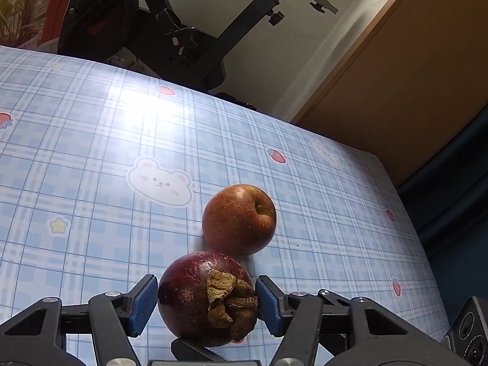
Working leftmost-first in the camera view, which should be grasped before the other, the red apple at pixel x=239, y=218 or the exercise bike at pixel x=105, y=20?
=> the exercise bike
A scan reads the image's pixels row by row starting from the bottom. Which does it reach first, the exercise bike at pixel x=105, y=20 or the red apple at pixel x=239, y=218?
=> the red apple
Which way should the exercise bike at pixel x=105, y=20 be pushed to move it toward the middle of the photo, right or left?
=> right
